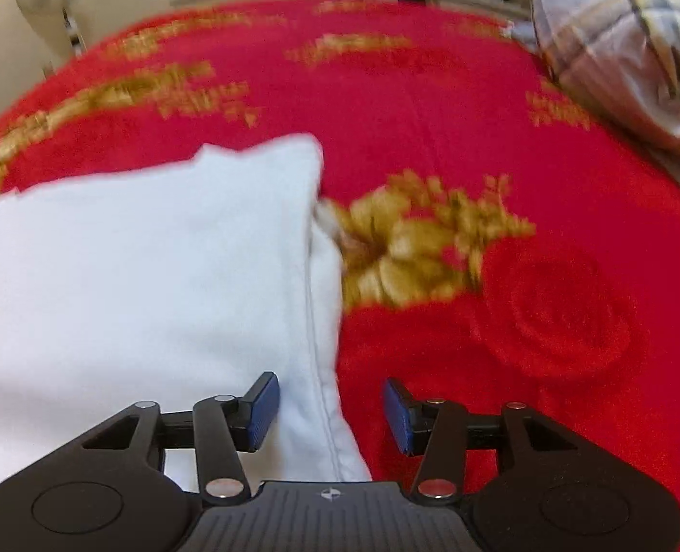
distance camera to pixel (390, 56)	569 millimetres
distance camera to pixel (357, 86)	443 millimetres
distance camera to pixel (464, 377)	185 millimetres
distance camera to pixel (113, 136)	354 millimetres
